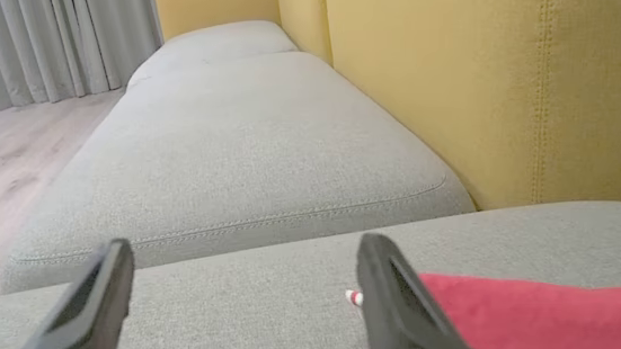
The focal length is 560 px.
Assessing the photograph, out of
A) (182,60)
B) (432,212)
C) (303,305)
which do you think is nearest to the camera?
(303,305)

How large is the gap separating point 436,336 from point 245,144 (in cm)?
66.8

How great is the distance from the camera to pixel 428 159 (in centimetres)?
69.4

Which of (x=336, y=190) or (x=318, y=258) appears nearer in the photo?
(x=318, y=258)

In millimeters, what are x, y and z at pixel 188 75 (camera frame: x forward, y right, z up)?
(1343, -298, 240)

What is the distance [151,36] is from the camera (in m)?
3.538

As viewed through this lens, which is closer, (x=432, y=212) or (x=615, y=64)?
(x=615, y=64)

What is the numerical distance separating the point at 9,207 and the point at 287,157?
1.406 meters

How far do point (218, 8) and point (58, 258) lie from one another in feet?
7.645

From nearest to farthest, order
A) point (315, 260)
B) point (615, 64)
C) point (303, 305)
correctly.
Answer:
point (303, 305) → point (315, 260) → point (615, 64)

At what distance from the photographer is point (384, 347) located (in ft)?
0.283

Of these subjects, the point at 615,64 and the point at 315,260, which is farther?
the point at 615,64

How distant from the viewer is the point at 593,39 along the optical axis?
54.3 centimetres

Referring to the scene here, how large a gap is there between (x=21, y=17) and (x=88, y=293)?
385.9 centimetres

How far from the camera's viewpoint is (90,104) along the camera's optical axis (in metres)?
3.209

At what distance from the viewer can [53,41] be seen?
3434 millimetres

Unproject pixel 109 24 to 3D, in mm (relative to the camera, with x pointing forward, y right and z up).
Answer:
(3476, -1282, 963)

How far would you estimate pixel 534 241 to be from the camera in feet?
1.378

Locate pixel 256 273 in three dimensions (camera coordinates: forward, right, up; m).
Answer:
(0.407, -0.040, -0.074)

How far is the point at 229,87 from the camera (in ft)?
3.691

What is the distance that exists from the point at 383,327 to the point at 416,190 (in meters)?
0.552

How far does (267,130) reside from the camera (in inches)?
31.27

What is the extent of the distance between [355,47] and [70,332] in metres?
1.224
